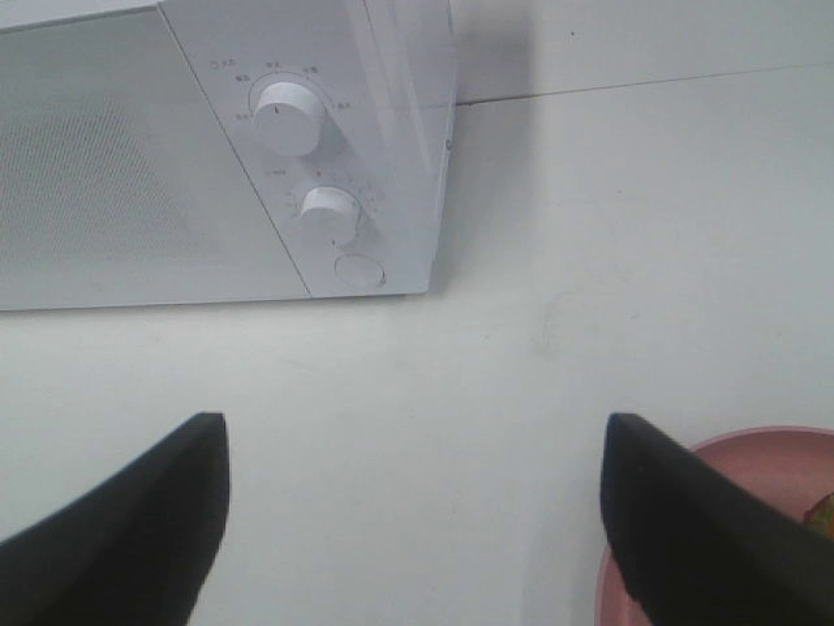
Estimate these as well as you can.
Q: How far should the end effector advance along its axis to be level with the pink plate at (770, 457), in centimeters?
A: 19.6 centimeters
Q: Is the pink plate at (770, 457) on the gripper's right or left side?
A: right
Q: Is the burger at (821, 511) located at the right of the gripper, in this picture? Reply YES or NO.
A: YES
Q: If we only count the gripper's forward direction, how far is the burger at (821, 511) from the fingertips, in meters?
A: 0.138 meters
